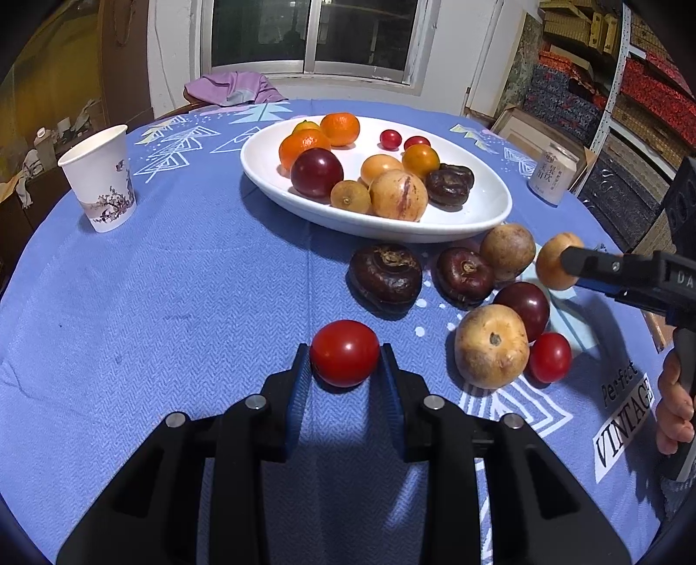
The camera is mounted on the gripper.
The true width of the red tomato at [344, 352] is 3.0cm.
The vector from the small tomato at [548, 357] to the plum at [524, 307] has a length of 3.4cm.
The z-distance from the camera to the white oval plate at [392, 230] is 14.9cm.
